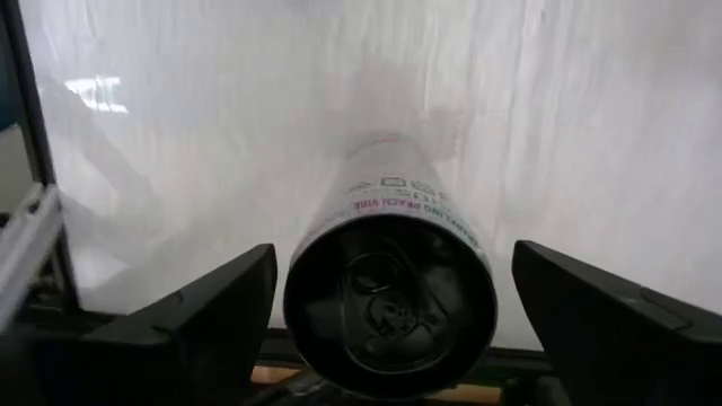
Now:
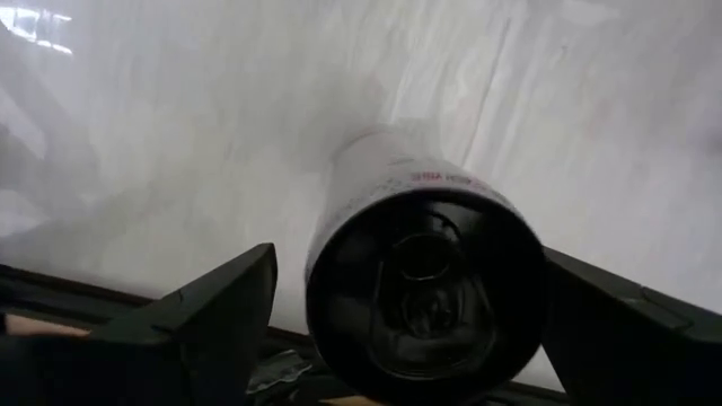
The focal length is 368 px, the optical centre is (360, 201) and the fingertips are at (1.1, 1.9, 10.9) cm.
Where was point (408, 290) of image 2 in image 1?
[367, 299]
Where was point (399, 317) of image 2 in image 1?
[364, 322]
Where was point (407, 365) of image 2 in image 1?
[383, 361]
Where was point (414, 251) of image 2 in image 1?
[366, 268]
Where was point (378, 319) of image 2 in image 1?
[352, 325]
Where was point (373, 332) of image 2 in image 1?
[350, 336]
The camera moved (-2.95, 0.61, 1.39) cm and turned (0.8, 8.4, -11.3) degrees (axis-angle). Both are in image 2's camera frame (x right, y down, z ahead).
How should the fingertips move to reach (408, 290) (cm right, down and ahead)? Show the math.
Same point in image 1: (367, 299)
Lens distortion: small
With the camera's turn undone = (367, 299) rotated by (-0.8, -8.4, 11.3) degrees = (293, 300)
Disparity in x = 293 - 408 = -115 px
Pixels from centre = 293 - 360 = -67 px
Depth = (focal length * move right - pixels from centre * move ahead) / disparity = (368 * (-2.95) - (-67) * 1.39) / (-115) = (-1085.6 - (-93.13)) / (-115) = -992.47 / (-115) = 8.6 cm
Right of the camera = (x - centre x) * depth / focal length = (408 - 360) * 8.6 / 368 = 1.1 cm
Down from the camera = (y - centre y) * depth / focal length = (290 - 201) * 8.6 / 368 = 2.1 cm
Offset = (right, down, depth) - fingertips = (1.1, 2.1, 8.6) - (1.1, 1.9, 10.9) = (0.0, 0.2, -2.3) cm
Is that point where the fingertips would close? yes
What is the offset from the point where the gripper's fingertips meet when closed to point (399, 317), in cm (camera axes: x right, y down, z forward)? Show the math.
Same point in image 1: (364, 322)
Lens distortion: small
With the camera's turn undone = (364, 322) rotated by (-0.8, -8.4, 11.3) degrees = (285, 322)
Disparity in x = 285 - 399 = -114 px
Pixels from centre = 285 - 360 = -75 px
Depth = (focal length * move right - pixels from centre * move ahead) / disparity = (368 * (-2.95) - (-75) * 1.39) / (-114) = (-1085.6 - (-104.25)) / (-114) = -981.35 / (-114) = 8.6 cm
Right of the camera = (x - centre x) * depth / focal length = (399 - 360) * 8.6 / 368 = 0.9 cm
Down from the camera = (y - centre y) * depth / focal length = (317 - 201) * 8.6 / 368 = 2.7 cm
Offset = (right, down, depth) - fingertips = (0.9, 2.7, 8.6) - (1.1, 1.9, 10.9) = (-0.2, 0.8, -2.3) cm
Is that point where the fingertips would close? yes
